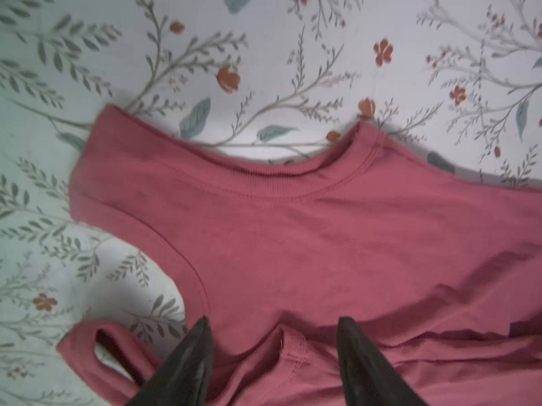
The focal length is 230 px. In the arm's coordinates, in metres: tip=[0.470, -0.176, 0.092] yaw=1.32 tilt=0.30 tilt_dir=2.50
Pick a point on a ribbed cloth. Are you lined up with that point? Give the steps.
Ribbed cloth: at (467, 271)
Where the gripper would land: (263, 247)
Offset right in the image ≈ 0.197 m
Offset up in the image ≈ -0.034 m
Image right, in the arm's axes = (cos(yaw), sin(yaw)) = (cos(1.32), sin(1.32)) = (0.248, 0.969)
Image up, in the arm's axes = (-sin(yaw), cos(yaw)) = (-0.969, 0.248)
Move = offset right · image right + offset up · image up = 0.197 · (0.248, 0.969) + (-0.034) · (-0.969, 0.248) = (0.082, 0.182) m
New position = tip + move = (0.470, -0.176) + (0.082, 0.182) = (0.552, 0.006) m
Distance to move = √(0.082² + 0.182²) = 0.200 m
Lined up (within 0.02 m)? 0.200 ≥ 0.02, so no
